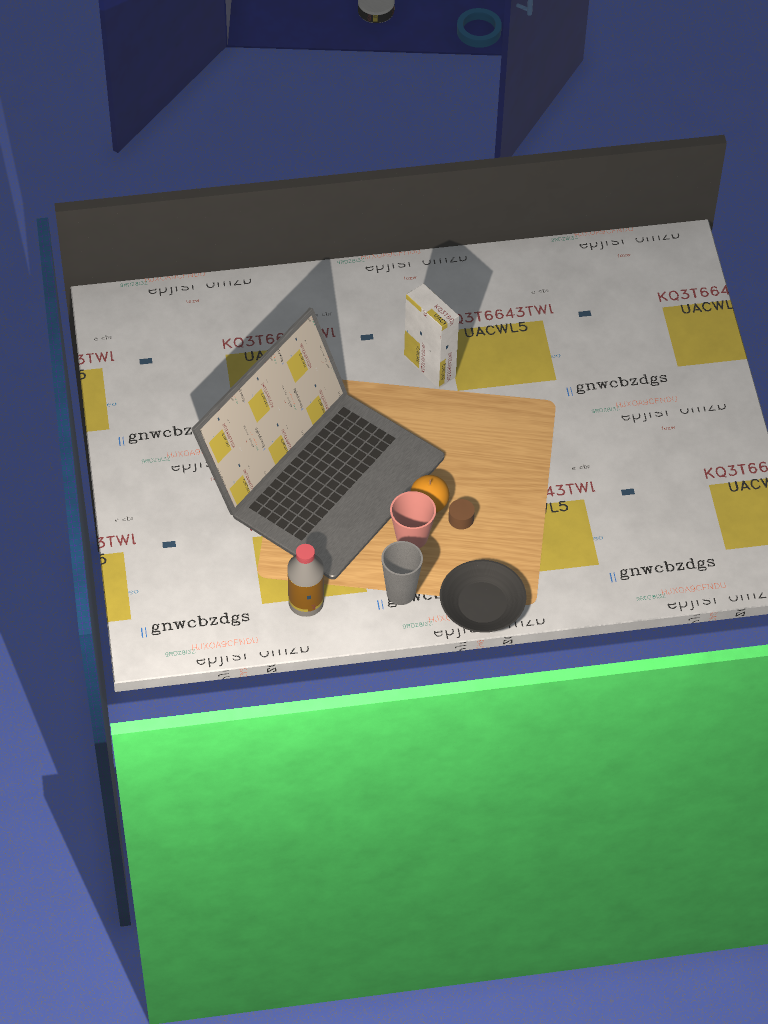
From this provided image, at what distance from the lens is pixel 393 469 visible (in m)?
4.72

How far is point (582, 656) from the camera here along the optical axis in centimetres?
551.9

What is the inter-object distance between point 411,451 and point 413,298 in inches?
10.18

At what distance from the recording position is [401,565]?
4573 millimetres

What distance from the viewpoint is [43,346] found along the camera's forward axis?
5.94m

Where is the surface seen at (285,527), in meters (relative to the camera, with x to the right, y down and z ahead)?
(-0.164, 0.026, 4.653)

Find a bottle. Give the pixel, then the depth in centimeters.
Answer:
(305, 582), 448.4 centimeters

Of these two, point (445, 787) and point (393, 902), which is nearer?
point (445, 787)

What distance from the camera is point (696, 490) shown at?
15.494 ft

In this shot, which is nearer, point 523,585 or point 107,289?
point 523,585

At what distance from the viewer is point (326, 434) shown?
476.2 cm

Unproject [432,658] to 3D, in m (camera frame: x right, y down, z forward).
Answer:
(0.095, 0.288, 5.511)

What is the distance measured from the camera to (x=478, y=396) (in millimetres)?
4829

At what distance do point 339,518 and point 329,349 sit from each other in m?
0.30

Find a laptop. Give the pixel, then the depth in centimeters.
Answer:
(308, 452), 474.1 centimeters

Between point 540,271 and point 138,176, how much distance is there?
1.51 m

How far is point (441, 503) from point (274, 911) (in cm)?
75.7

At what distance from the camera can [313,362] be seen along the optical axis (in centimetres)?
472.5
